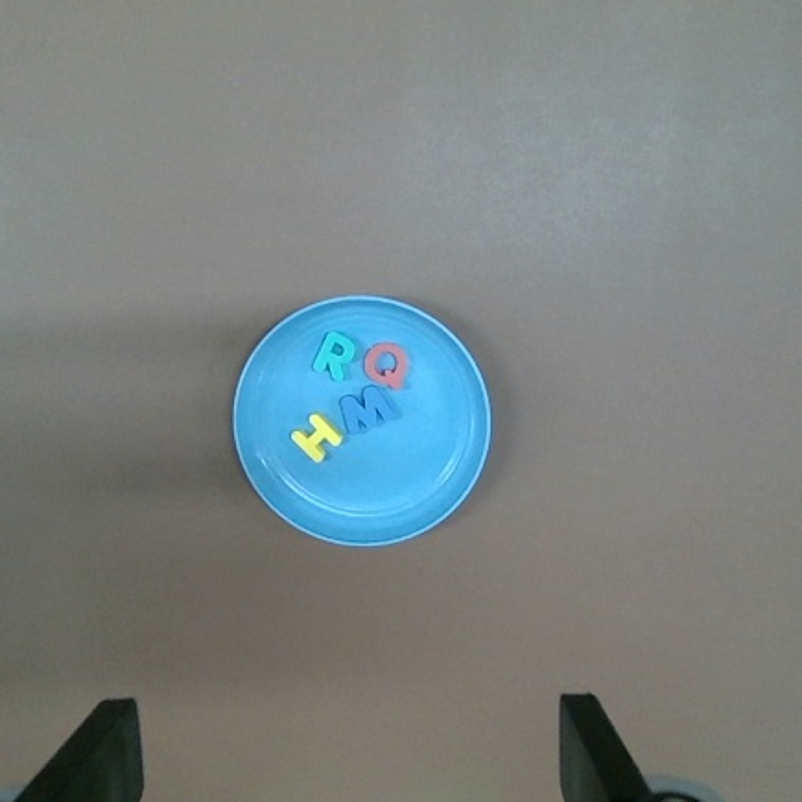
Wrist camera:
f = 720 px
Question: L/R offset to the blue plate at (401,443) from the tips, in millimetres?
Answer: right by 17 millimetres

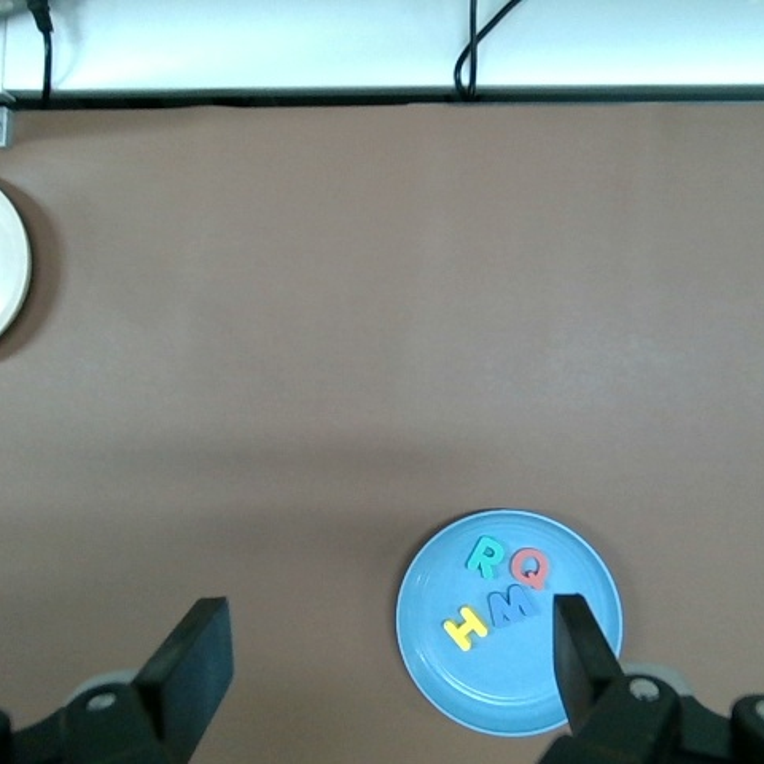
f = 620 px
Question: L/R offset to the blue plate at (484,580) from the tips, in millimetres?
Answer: right by 61 millimetres

